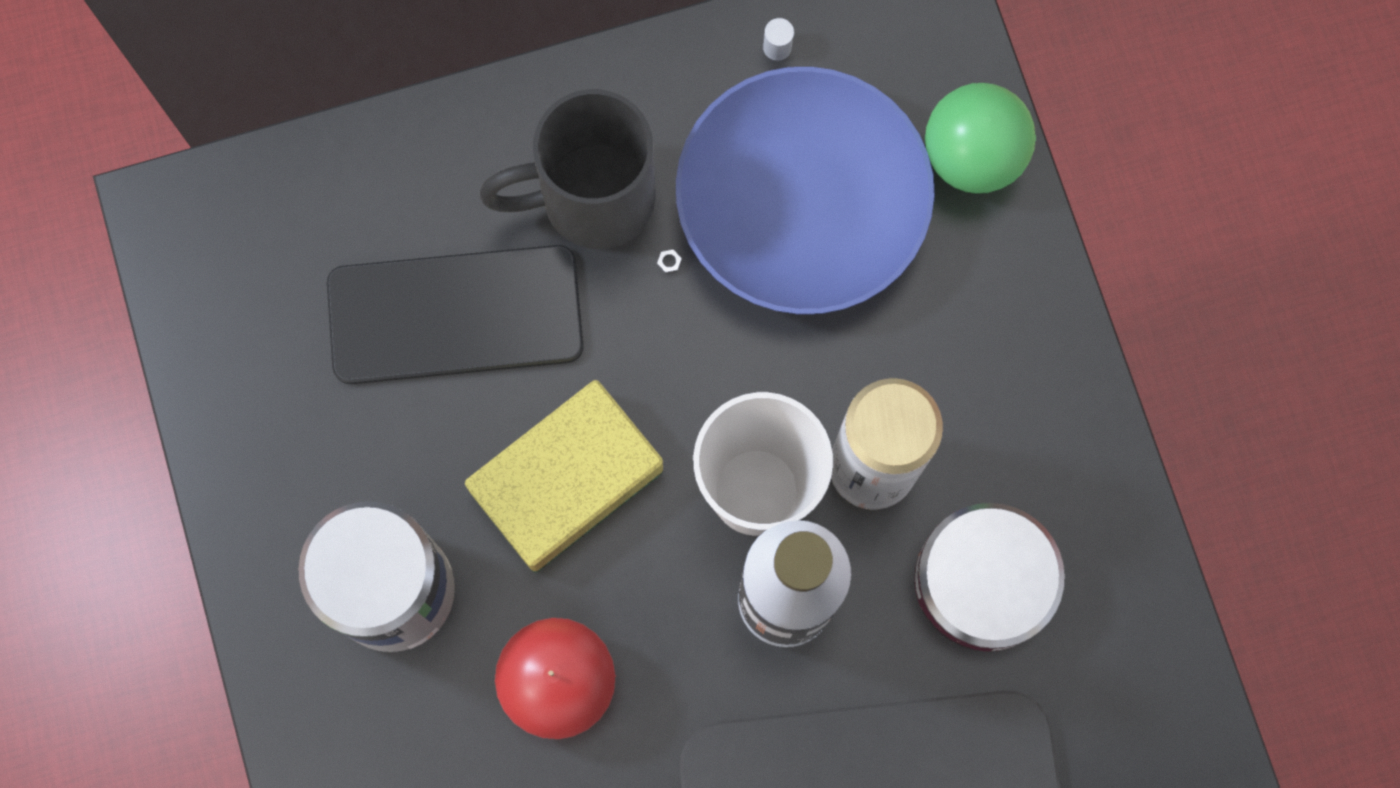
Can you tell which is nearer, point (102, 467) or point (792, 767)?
point (792, 767)

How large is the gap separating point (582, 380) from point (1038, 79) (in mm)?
869

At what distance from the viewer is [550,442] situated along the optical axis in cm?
119.2

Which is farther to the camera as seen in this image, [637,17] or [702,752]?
[637,17]

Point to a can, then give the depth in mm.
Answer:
(885,443), 1093 mm

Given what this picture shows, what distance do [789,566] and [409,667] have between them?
0.285m

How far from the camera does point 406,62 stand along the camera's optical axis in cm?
176.5

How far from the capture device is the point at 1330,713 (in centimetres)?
182.5

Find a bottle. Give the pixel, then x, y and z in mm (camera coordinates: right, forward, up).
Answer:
(793, 583), at (48, 1029, -97)

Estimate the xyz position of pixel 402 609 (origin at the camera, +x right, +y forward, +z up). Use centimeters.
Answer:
(-16.2, 109.6, -11.7)

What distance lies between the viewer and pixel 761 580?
1.067m

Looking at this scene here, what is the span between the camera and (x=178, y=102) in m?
1.701

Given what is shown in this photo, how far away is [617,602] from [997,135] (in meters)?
0.359

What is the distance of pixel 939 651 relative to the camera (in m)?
1.204

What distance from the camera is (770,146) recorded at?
1.265 metres

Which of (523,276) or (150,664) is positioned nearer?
(523,276)

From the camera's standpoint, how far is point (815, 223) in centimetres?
125.4

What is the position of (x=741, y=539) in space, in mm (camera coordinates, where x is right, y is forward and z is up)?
(25, 1217, -88)

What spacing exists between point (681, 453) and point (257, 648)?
278mm
